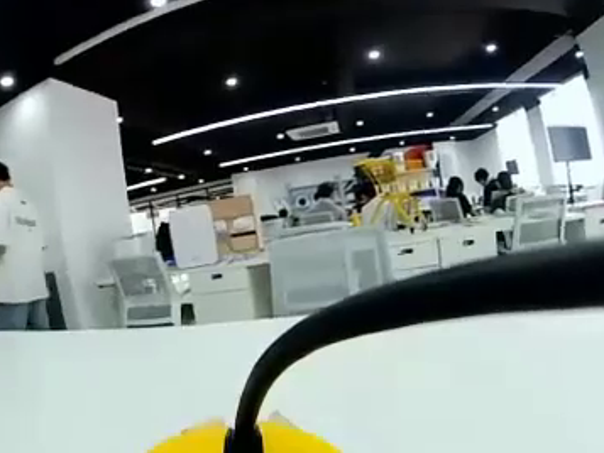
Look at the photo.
**Does the surface at column 12, row 386 sit beyond the 100 cm mark from the camera? (yes/no)**
no

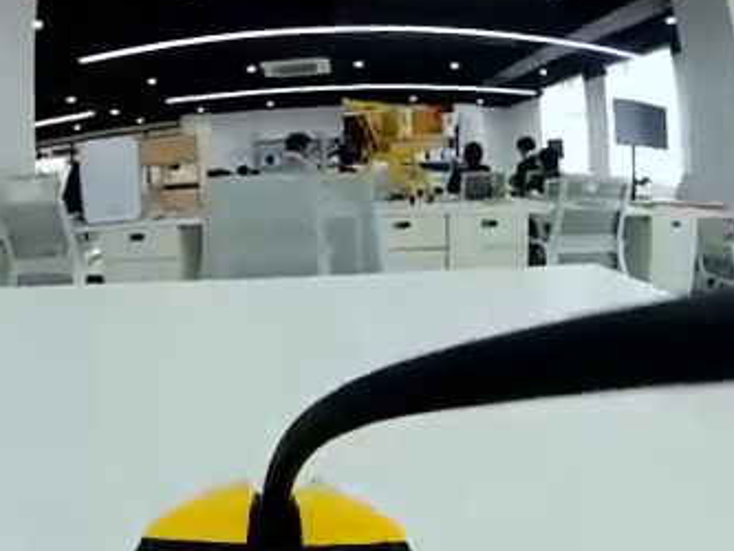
**Does the surface at column 668, row 245 sit beyond the 100 cm mark from the camera? (yes/no)**
yes

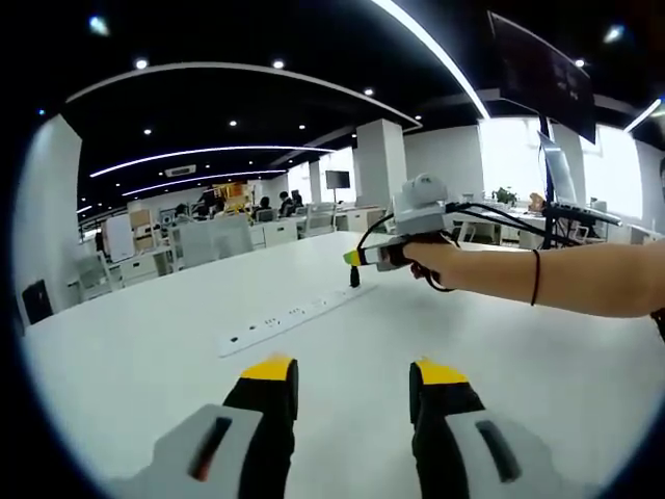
**Does the surface at column 459, row 87 sit beyond the 100 cm mark from the camera? (yes/no)**
yes

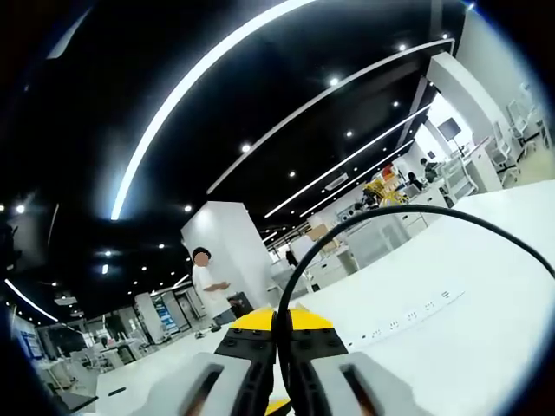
**Does the surface at column 321, row 265 sit beyond the 100 cm mark from the camera? (yes/no)**
yes

